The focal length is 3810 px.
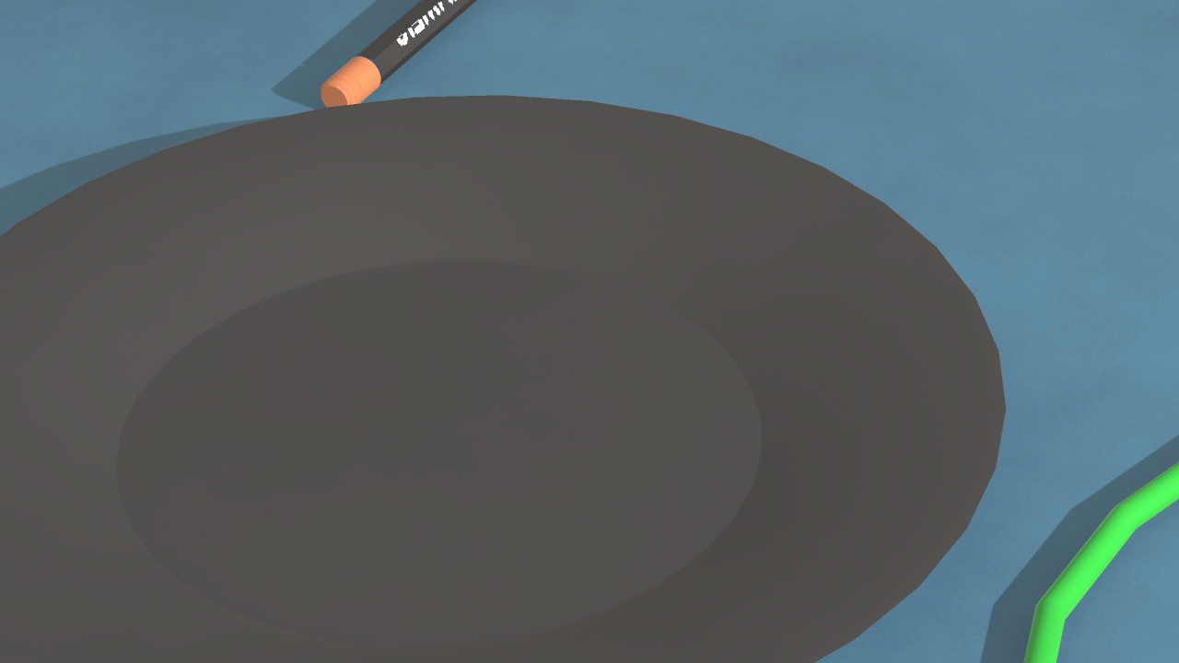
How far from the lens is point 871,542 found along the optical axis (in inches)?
29.92

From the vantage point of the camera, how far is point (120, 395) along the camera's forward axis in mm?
825

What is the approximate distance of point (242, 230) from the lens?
0.868 meters

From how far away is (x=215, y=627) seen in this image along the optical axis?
75.6cm

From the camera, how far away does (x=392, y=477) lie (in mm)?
800

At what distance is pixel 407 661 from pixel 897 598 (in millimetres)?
96

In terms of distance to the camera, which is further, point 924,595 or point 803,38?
point 803,38

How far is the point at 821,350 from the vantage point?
0.822m

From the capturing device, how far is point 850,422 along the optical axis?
31.47 inches

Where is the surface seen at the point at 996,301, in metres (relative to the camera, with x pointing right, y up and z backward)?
(0.091, 0.007, -0.852)

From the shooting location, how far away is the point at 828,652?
72.8 centimetres

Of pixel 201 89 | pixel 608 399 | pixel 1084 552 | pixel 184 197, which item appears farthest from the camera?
pixel 201 89

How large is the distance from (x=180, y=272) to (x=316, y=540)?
99 mm

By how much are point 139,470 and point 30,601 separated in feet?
0.189

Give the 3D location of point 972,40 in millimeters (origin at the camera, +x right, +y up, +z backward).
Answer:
(95, 72, -945)

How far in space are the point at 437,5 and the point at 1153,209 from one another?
0.625 ft

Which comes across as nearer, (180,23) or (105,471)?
(105,471)
